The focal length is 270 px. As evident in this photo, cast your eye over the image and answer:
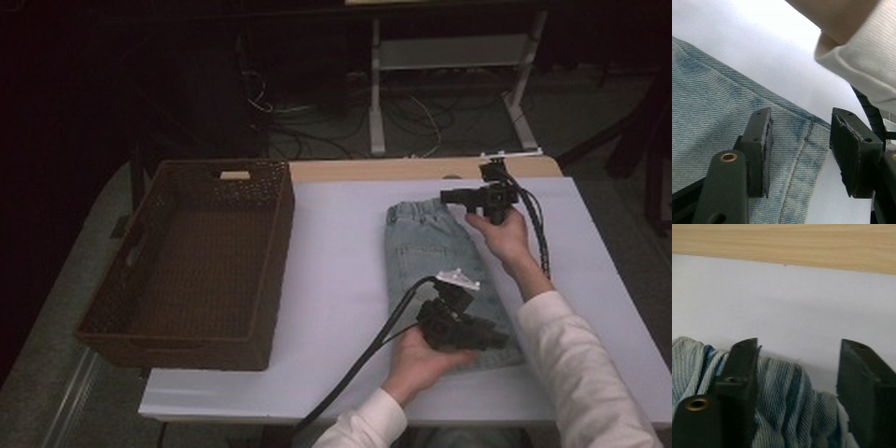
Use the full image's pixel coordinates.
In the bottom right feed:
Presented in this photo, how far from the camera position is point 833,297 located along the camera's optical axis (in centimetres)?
21.9

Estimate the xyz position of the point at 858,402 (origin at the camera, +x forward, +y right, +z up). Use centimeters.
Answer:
(8.4, 2.3, -2.1)

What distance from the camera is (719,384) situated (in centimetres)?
7.3

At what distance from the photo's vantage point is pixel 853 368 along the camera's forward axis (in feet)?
0.293

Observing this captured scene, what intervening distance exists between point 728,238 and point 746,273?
12.4 cm

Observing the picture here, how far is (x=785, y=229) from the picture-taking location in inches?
13.19

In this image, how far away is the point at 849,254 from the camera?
0.897 ft

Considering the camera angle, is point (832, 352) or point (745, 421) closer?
point (745, 421)

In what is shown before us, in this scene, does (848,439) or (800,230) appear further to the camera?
(800,230)

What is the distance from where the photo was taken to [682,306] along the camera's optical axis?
28.3 centimetres

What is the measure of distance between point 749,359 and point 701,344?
0.072 metres

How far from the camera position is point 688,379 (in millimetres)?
142

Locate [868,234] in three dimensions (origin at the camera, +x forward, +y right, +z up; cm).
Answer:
(28.0, 8.6, 10.4)

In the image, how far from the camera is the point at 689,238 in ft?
1.345

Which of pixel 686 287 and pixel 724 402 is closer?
pixel 724 402

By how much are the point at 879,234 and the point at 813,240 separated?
69 millimetres

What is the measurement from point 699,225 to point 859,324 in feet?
1.110
